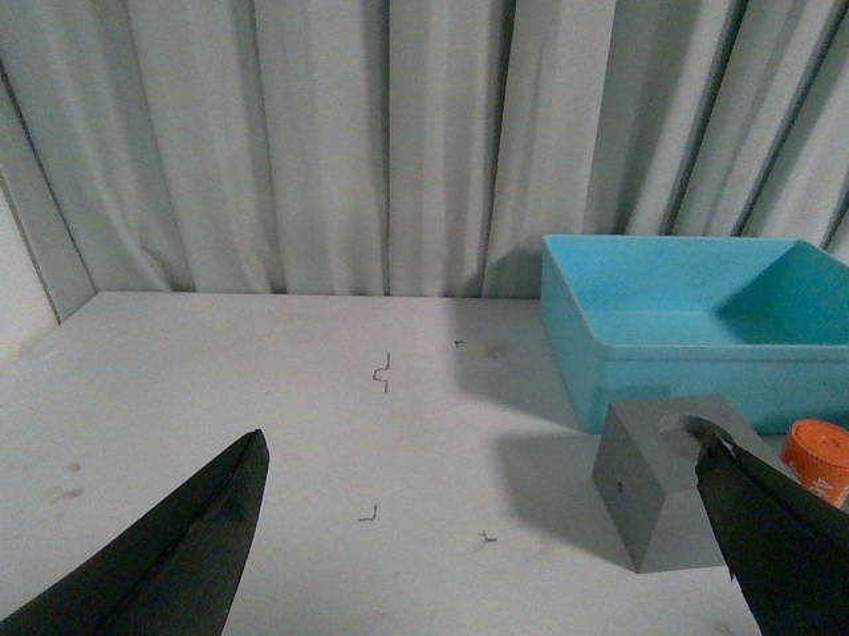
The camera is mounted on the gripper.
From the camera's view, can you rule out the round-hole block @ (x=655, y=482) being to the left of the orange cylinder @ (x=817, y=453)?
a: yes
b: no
b: no

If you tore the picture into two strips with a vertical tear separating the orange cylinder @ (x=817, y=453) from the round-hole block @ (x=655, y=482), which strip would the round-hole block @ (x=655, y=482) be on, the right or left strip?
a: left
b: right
a: left

